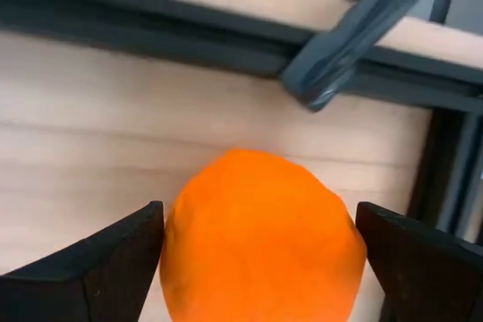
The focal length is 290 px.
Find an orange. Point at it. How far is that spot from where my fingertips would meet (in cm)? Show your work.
Where the fingertips would meet: pixel (265, 212), depth ≈ 10.9 cm
Orange: pixel (261, 237), depth ≈ 8.8 cm
Forward = object depth - fingertip depth = 8.8 - 10.9 = -2.1 cm
Right of the fingertips ≈ -0.3 cm
Down from the fingertips ≈ 0.4 cm
Total distance = √(forward² + right² + down²) = √((-2.1)² + (-0.3)² + 0.4²) = 2.2 cm
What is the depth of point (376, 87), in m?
0.125
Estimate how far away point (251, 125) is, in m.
0.138
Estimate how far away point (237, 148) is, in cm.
13.8
